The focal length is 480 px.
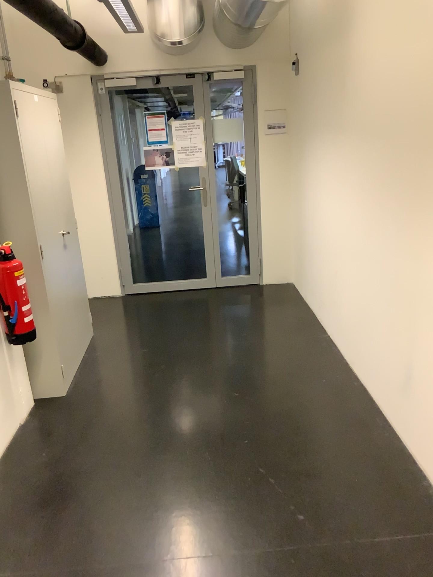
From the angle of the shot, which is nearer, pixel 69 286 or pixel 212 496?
pixel 212 496

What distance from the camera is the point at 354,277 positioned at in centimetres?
299

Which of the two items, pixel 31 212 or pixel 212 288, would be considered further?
pixel 212 288

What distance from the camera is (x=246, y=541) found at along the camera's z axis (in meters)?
1.92

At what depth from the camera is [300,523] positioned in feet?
6.51

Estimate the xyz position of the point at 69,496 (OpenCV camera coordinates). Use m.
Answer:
(-0.67, 0.99, 2.22)

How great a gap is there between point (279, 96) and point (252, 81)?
311 millimetres

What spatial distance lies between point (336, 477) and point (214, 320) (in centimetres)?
213

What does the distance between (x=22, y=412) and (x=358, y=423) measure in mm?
1894

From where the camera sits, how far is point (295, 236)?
484 cm

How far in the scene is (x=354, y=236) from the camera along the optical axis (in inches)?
116

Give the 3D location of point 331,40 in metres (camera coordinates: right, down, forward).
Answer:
(0.74, -1.54, 3.05)

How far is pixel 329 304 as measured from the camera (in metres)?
3.59

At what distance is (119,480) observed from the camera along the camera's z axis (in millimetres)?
2297

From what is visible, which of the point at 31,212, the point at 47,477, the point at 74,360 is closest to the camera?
the point at 47,477

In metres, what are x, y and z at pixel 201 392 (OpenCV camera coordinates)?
(-0.09, 0.70, 3.05)

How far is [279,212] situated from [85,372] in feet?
8.26

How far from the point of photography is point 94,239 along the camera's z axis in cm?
484

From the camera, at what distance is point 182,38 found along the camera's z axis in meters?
3.49

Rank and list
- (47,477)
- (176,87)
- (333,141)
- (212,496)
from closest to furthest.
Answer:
(212,496) → (47,477) → (333,141) → (176,87)

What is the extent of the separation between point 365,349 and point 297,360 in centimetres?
60

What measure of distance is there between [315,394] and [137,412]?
108 centimetres
